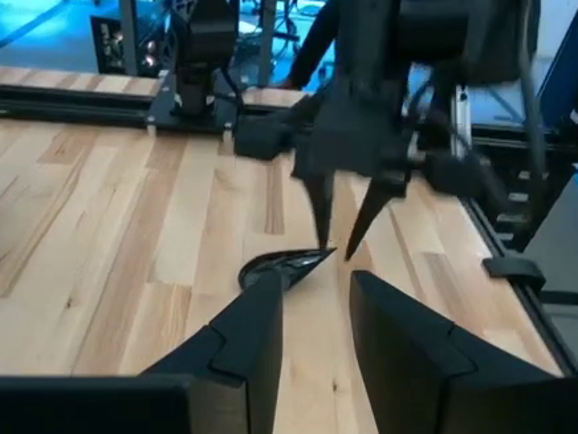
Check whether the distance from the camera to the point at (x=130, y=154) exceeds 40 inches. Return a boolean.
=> False
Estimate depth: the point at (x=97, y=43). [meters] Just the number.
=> 2.292
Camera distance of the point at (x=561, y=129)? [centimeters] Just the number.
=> 69.8
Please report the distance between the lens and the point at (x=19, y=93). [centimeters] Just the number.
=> 62.8
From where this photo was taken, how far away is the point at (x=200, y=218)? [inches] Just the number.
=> 18.6
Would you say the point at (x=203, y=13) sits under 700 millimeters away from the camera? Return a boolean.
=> True
